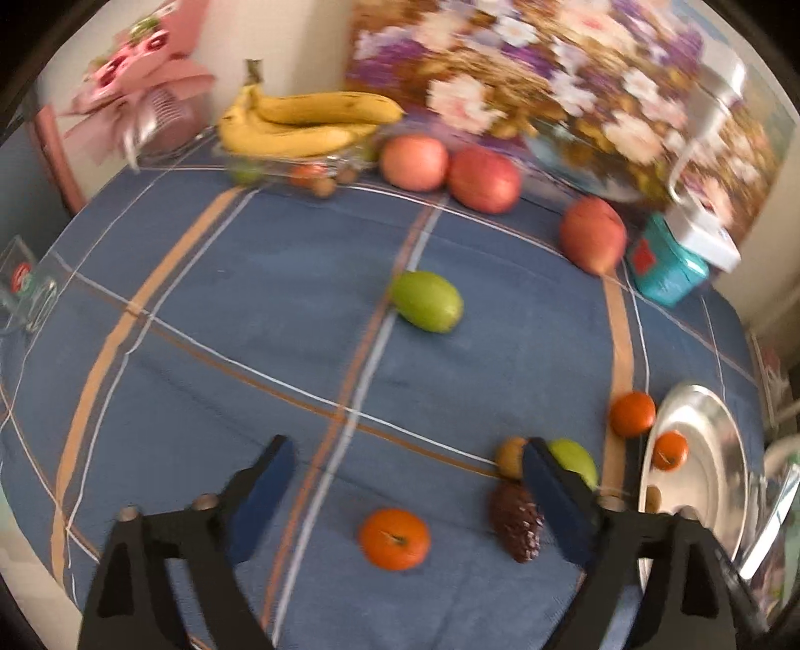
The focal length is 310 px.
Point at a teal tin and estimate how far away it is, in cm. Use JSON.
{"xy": [659, 269], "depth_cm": 24.2}
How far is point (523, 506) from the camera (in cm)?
14.7
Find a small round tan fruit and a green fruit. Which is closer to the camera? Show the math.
Small round tan fruit: at (509, 452), depth ≈ 17.0 cm
Green fruit: at (423, 296), depth ≈ 19.8 cm
Comparison: 17.0 < 19.8
Answer: small round tan fruit
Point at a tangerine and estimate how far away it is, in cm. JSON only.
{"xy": [393, 538], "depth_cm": 13.3}
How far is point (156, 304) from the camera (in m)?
0.201
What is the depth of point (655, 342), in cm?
23.9
